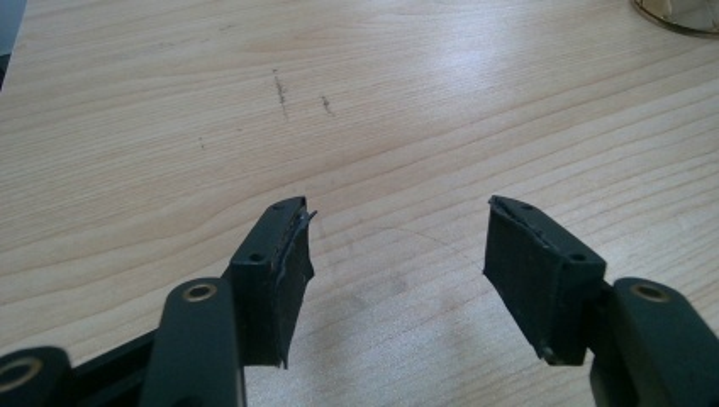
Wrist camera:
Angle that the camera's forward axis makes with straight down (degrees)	33°
